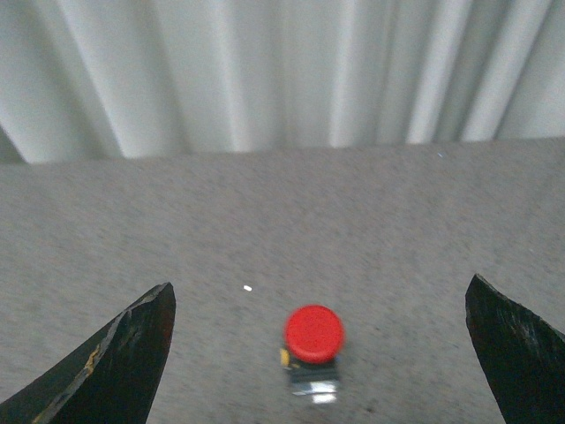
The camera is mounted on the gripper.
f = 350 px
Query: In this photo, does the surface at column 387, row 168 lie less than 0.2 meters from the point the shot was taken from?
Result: nope
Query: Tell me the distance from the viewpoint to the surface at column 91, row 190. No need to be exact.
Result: I'd say 46 centimeters.
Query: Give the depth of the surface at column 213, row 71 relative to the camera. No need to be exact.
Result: About 43 centimeters.
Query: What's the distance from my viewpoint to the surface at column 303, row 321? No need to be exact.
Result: Its depth is about 23 centimeters.
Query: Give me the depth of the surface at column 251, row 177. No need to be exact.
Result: The camera is 47 centimeters from the surface at column 251, row 177.
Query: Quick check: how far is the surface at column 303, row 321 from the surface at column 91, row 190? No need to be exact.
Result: roughly 36 centimeters
